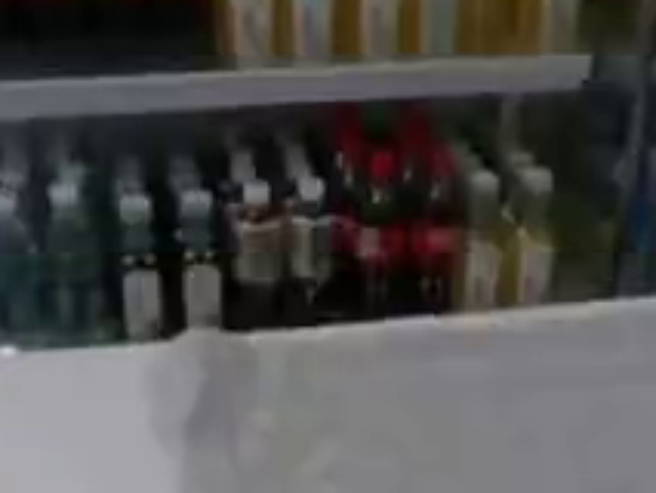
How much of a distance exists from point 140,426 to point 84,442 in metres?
0.022

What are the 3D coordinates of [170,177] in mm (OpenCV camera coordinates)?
(-198, -84, 1292)

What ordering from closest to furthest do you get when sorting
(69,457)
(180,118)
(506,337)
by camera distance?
(69,457) → (506,337) → (180,118)

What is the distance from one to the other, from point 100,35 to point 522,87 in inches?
19.20

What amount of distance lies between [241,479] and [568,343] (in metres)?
0.174

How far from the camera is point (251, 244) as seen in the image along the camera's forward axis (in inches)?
48.36

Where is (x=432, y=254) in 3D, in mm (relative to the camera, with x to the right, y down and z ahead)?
(128, 12, 1280)

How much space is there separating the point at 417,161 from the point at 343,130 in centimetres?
12.0

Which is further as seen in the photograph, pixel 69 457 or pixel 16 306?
pixel 16 306

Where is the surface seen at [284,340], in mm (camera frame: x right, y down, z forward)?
(-20, 43, 454)

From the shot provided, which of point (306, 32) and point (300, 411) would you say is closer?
point (300, 411)

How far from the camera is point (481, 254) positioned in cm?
130.0

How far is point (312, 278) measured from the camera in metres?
1.260

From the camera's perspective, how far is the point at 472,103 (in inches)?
56.55

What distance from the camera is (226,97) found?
115.7cm

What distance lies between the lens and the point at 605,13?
4.015 ft

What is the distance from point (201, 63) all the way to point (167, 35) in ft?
0.180

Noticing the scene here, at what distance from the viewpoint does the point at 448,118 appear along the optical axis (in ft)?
4.678

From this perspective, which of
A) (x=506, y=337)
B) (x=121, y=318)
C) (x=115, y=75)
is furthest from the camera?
(x=121, y=318)

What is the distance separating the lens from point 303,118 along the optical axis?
1.394 meters

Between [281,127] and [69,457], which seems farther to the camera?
[281,127]

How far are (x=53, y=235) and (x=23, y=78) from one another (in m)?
0.183

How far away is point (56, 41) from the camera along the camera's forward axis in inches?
45.09
